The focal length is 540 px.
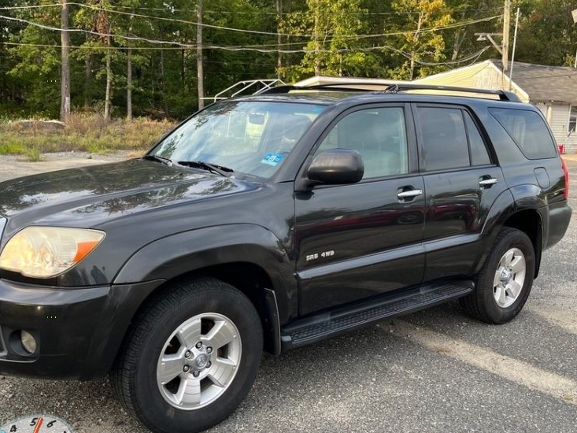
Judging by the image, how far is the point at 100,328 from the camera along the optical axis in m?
2.42

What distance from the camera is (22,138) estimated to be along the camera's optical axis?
20730 mm

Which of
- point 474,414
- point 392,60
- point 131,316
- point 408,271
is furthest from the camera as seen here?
point 392,60

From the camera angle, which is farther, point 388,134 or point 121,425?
point 388,134

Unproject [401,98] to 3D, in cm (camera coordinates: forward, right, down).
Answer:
(382, 79, -83)

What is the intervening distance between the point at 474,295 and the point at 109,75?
35.2 m

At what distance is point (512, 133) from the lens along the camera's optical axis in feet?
15.1

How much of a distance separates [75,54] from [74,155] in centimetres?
2078

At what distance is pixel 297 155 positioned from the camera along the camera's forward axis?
3.23 meters

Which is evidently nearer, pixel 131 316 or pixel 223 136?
pixel 131 316

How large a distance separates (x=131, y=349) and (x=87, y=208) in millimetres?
731

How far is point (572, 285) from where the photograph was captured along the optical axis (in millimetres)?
5662

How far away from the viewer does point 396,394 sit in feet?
10.9

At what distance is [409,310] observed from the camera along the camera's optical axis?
3636mm

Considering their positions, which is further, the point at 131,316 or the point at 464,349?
the point at 464,349

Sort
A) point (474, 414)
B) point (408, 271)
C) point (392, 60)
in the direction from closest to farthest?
point (474, 414) < point (408, 271) < point (392, 60)

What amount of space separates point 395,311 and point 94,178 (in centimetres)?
210

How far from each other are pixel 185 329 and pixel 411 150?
2.03 meters

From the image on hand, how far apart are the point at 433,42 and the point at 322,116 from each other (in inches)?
1491

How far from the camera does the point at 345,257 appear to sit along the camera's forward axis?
10.9 feet

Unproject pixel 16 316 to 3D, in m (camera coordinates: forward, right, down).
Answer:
(2.35, -1.20, 0.44)

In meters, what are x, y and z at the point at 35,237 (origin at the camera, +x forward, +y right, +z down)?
(2.47, -1.18, 0.10)

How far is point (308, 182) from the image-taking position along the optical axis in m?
3.14
